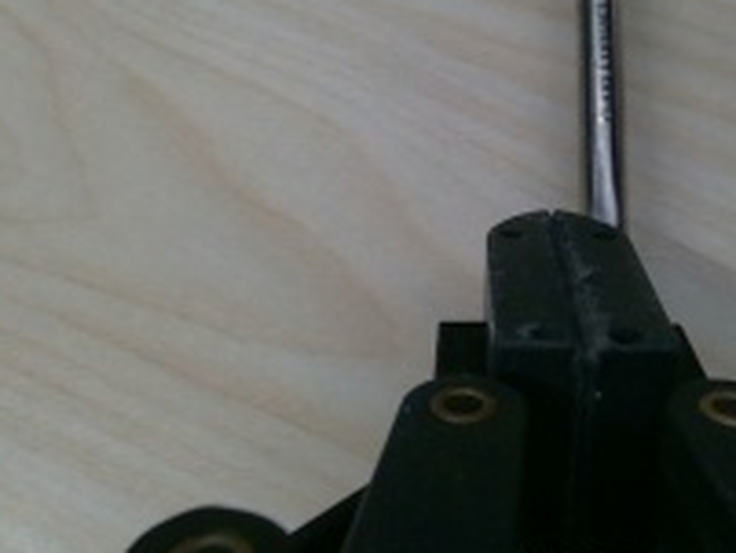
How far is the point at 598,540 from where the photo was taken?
0.078 m

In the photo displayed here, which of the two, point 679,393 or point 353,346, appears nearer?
point 679,393

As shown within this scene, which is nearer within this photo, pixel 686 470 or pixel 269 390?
pixel 686 470

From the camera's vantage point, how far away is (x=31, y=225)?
14.0 cm

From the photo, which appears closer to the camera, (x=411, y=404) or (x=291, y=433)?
(x=411, y=404)

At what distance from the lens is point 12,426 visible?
131mm

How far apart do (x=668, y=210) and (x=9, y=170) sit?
11.0 cm

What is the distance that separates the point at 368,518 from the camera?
0.196ft

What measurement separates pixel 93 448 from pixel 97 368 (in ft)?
0.040

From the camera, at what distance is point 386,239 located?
0.126m

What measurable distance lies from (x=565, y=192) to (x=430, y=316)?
29mm

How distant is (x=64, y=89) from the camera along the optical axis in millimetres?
146

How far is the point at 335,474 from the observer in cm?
11.9

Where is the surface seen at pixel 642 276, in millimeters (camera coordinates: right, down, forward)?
(29, 0, 82)

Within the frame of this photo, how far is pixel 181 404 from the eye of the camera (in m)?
0.126

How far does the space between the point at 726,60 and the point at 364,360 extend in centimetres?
7.5

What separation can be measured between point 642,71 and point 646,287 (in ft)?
0.190

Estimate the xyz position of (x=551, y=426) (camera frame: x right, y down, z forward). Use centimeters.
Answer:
(1.8, 1.4, 7.7)

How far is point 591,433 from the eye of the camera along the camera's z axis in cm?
7.5

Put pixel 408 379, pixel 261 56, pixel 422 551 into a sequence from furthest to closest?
pixel 261 56, pixel 408 379, pixel 422 551

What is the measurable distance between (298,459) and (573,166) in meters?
0.061

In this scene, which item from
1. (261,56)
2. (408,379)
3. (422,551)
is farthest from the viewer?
(261,56)

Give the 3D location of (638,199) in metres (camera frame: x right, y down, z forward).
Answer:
(0.042, -0.012, 0.119)
